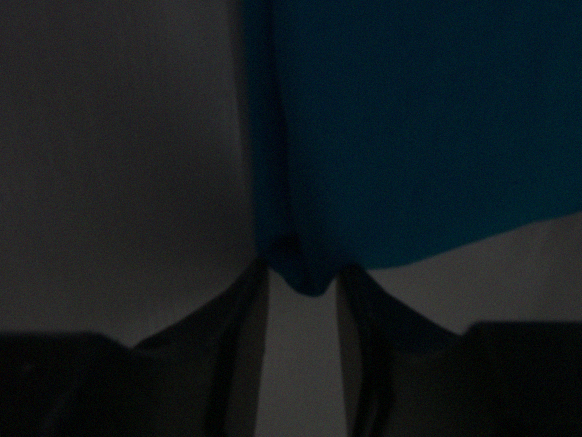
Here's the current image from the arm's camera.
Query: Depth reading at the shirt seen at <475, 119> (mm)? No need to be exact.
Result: 157mm.
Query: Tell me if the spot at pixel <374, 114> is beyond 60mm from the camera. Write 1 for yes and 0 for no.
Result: 1
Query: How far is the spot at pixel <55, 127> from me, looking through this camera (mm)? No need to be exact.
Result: 103mm.
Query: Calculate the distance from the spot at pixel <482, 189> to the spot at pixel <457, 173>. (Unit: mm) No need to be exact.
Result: 19mm.
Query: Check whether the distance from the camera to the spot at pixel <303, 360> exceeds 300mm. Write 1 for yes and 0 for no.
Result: 0
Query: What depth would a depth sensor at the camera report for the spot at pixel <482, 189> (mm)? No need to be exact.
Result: 174mm.
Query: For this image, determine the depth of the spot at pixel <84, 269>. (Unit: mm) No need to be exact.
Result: 124mm.
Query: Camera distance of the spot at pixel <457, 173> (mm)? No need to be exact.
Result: 165mm.
